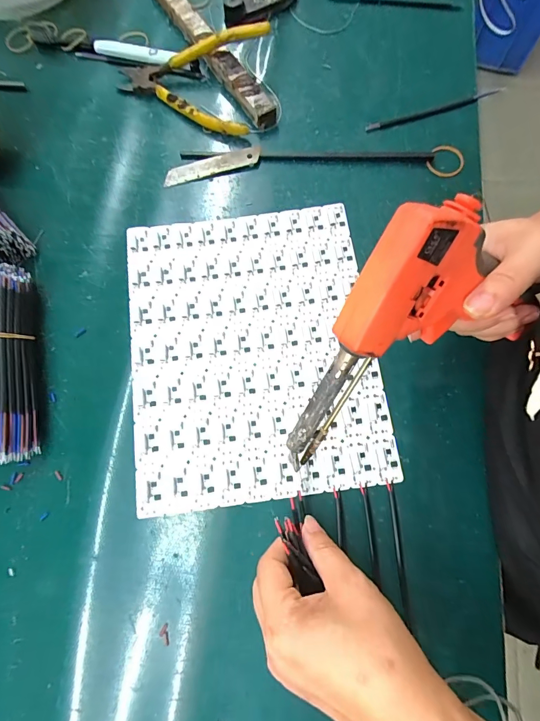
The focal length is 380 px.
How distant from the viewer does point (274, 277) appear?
1.082ft

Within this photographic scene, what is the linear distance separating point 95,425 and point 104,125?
0.954 ft

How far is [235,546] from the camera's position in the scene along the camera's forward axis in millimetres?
274

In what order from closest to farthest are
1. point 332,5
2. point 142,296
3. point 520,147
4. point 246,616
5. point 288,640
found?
point 288,640, point 246,616, point 142,296, point 332,5, point 520,147

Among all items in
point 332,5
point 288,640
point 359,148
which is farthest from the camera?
point 332,5

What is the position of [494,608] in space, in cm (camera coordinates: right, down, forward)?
(15.1, 16.6, 25.4)

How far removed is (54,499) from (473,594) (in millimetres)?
309

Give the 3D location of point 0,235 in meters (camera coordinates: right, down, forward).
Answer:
(-0.221, -0.103, 0.310)

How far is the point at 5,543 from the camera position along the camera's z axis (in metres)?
0.282

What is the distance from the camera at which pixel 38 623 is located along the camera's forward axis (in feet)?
0.871

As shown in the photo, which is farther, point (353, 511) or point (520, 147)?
point (520, 147)

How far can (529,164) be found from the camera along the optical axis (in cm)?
162.0

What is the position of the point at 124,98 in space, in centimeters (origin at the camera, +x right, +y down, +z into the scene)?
(-14.5, -26.2, 37.8)

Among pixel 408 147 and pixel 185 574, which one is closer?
pixel 185 574

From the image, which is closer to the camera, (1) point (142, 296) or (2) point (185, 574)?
(2) point (185, 574)

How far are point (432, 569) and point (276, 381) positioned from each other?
0.174 m

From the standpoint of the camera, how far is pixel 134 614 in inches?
10.44

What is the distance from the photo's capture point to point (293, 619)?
0.650 ft

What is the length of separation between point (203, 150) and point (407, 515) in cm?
36.6

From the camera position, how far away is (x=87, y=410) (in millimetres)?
304

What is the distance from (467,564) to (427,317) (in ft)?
0.594

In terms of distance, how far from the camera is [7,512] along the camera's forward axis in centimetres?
28.7

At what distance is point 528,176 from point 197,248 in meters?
1.901
